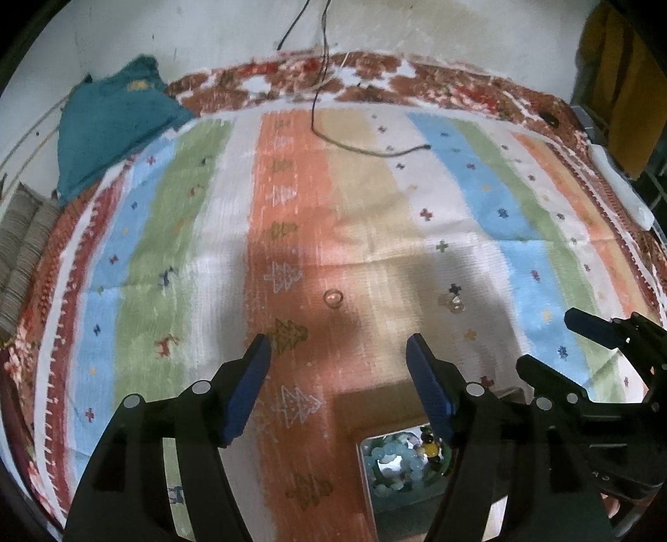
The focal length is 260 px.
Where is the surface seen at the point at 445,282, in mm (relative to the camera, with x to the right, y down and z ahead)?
(124, 9, 277)

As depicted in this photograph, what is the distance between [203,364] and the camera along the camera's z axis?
215mm

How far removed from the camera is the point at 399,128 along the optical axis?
0.444 metres

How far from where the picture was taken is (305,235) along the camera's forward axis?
298 mm

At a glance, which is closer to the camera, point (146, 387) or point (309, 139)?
point (146, 387)

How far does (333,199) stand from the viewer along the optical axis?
13.06 inches

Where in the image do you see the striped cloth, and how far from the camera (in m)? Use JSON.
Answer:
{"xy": [375, 209], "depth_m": 0.326}

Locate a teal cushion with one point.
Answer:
(113, 121)

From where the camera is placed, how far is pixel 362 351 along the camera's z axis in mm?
235

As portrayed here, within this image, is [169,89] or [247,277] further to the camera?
[169,89]

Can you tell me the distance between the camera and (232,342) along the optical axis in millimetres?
228

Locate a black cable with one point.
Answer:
[366,152]

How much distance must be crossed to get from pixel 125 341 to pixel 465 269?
417mm

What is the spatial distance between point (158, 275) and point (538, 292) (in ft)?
1.620

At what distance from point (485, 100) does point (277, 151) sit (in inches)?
27.87

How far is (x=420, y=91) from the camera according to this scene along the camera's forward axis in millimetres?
565

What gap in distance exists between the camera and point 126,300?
0.792 ft

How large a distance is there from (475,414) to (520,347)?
0.244 metres

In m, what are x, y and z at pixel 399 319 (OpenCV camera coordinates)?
(0.064, 0.046, 0.255)

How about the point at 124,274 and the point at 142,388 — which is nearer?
the point at 142,388
